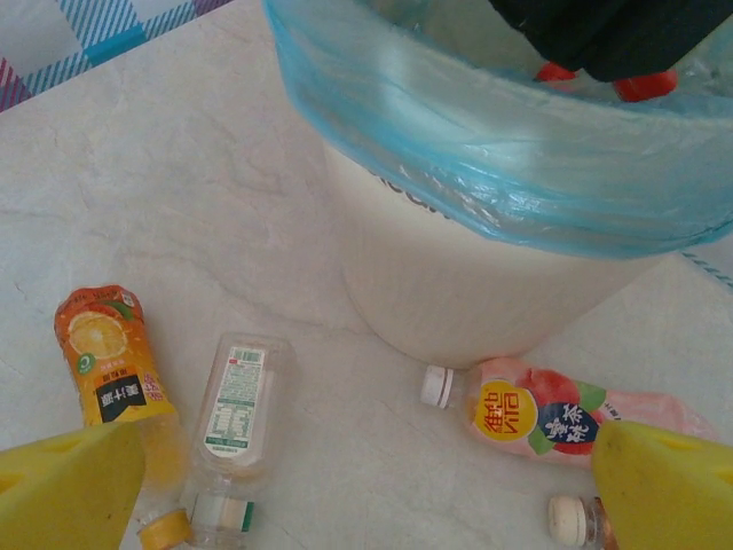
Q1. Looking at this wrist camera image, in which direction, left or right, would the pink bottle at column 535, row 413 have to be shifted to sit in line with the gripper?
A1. Left.

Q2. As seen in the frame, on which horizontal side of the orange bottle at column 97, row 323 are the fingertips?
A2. Right.

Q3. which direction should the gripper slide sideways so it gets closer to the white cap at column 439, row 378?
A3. Right.

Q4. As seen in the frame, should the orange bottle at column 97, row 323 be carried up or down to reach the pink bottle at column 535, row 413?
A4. Down.

